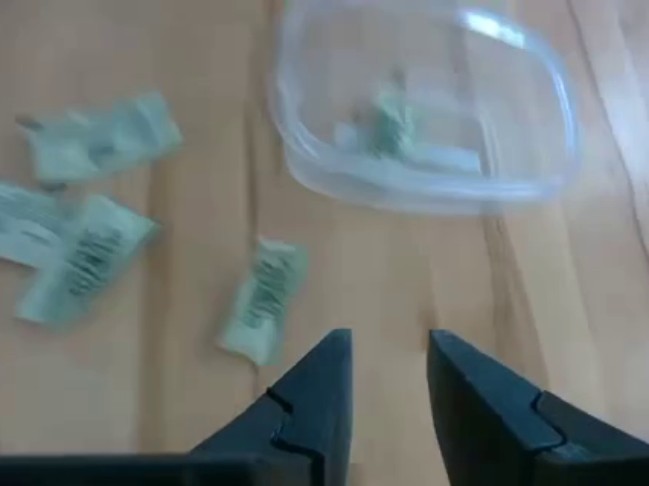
<question>Tell me the actual length of the pale green Stevia sachet @ (90, 143). (in inches) Answer in JSON.</question>
<answer>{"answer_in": 2.3}</answer>
<question>Which one is farther, camera-wise: the container @ (469, 69) or the pale green Stevia sachet @ (90, 143)? Answer in JSON.</question>
<answer>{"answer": "container"}</answer>
